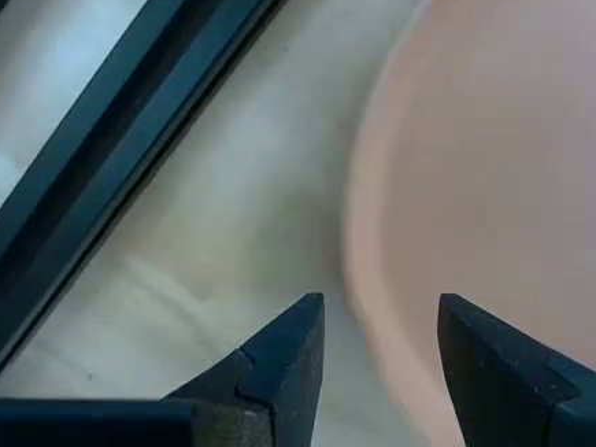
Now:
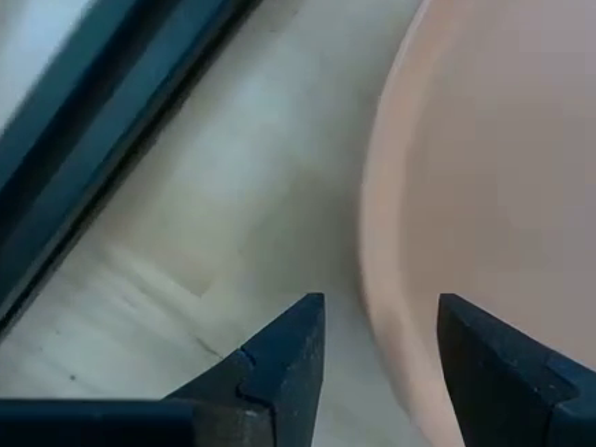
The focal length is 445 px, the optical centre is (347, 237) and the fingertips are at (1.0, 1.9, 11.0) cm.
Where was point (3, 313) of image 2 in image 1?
[32, 317]
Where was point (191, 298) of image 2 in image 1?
[195, 302]
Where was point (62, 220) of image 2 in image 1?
[87, 233]
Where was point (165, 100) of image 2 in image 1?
[175, 128]
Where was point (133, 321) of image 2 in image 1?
[145, 324]
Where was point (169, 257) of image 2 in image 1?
[178, 264]
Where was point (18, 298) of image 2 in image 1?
[45, 303]
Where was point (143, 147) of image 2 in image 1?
[154, 167]
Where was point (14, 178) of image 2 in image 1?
[45, 200]
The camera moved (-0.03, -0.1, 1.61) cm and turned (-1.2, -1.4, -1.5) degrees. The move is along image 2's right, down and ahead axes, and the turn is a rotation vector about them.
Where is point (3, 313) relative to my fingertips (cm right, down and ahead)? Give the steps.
Same point in image 1: (32, 317)
Lens distortion: small
Without the rotation = (32, 317) rotated by (1.2, 1.4, 1.5) degrees = (47, 298)
Shift in x = 47 − 3 = 44 px
Pixels from centre = 47 − 347 = -300 px
Depth = (focal length × move right − pixels from centre × move ahead) ÷ shift = (445 × (-0.03) − (-300) × 1.61) ÷ 44 = (-13.35 − (-483)) ÷ 44 = 469.65 ÷ 44 = 10.7 cm
Right of the camera = (x − centre x) × depth ÷ focal length = (3 − 347) × 10.7 ÷ 445 = -8.3 cm
Down from the camera = (y − centre y) × depth ÷ focal length = (313 − 237) × 10.7 ÷ 445 = 1.8 cm
From the fingertips = (right, down, depth) − fingertips = (-8.3, 1.8, 10.7) − (1.0, 1.9, 11.0) = (-9.3, -0.1, -0.3) cm
Would the fingertips close on that exact spot? no
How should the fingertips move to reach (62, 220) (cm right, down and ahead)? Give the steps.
Same point in image 1: (87, 233)
Lens distortion: small
Without the rotation = (87, 233) rotated by (1.2, 1.4, 1.5) degrees = (102, 217)
Shift in x = 102 − 62 = 40 px
Pixels from centre = 102 − 347 = -245 px
Depth = (focal length × move right − pixels from centre × move ahead) ÷ shift = (445 × (-0.03) − (-245) × 1.61) ÷ 40 = (-13.35 − (-394.45)) ÷ 40 = 381.1 ÷ 40 = 9.5 cm
Right of the camera = (x − centre x) × depth ÷ focal length = (62 − 347) × 9.5 ÷ 445 = -6.1 cm
Down from the camera = (y − centre y) × depth ÷ focal length = (220 − 237) × 9.5 ÷ 445 = -0.4 cm
From the fingertips = (right, down, depth) − fingertips = (-6.1, -0.4, 9.5) − (1.0, 1.9, 11.0) = (-7.1, -2.3, -1.5) cm
Would the fingertips close on that exact spot? no
